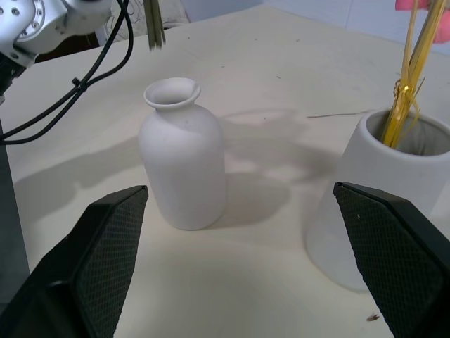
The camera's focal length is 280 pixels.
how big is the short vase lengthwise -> 15.2 cm
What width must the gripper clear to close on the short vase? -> 7.2 cm
